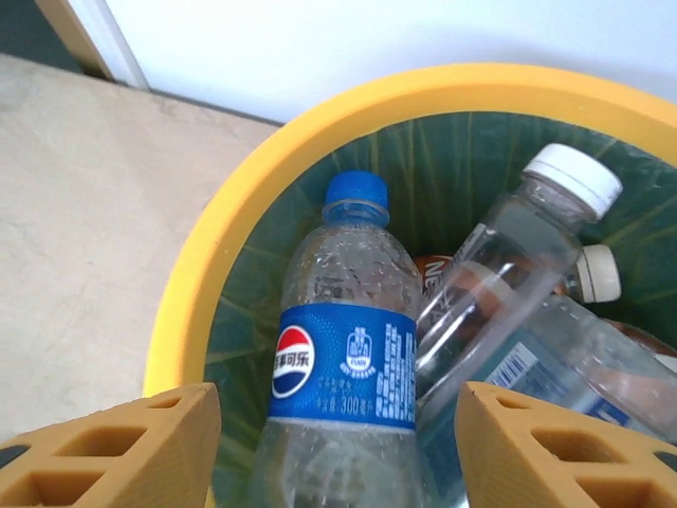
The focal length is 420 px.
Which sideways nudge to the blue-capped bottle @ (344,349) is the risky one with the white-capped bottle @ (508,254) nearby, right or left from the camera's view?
right
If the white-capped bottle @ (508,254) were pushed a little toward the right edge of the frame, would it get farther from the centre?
yes
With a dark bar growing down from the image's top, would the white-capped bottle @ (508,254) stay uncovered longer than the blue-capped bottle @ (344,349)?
no
